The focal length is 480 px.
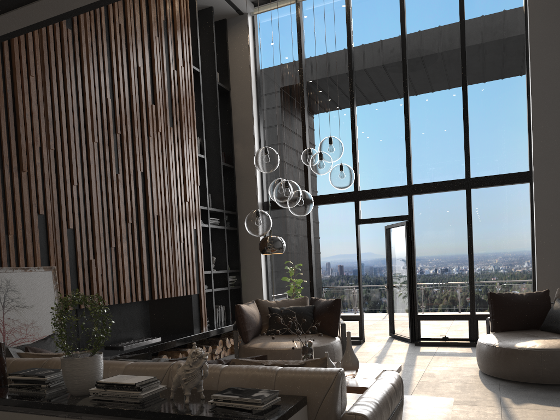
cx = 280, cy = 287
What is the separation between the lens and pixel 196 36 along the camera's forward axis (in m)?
7.57

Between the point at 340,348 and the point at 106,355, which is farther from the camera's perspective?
the point at 340,348

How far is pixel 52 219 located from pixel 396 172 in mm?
5195

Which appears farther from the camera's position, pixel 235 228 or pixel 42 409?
pixel 235 228

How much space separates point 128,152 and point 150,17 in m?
1.95

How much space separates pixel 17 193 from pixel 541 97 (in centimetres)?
663

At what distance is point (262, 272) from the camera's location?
27.7ft

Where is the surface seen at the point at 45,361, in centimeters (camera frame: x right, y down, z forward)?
(-151, 48, 308)

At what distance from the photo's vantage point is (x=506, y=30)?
694cm

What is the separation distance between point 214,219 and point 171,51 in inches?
100

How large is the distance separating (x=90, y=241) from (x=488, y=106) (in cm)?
590

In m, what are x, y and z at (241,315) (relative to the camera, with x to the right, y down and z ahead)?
(-0.48, 0.35, 6.08)

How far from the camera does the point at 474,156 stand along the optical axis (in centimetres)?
721

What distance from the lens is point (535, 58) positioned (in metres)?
6.58

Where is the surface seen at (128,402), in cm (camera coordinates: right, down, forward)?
(-75, 56, 236)

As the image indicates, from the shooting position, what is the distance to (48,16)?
94.8 inches

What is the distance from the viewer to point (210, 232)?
7712mm

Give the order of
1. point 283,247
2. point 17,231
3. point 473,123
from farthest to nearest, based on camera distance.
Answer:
1. point 473,123
2. point 283,247
3. point 17,231

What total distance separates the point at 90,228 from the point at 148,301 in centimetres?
177

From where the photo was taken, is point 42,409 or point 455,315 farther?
point 455,315

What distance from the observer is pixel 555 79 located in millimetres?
6505

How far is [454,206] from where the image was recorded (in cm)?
737

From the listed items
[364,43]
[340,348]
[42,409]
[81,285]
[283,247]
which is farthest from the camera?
[364,43]
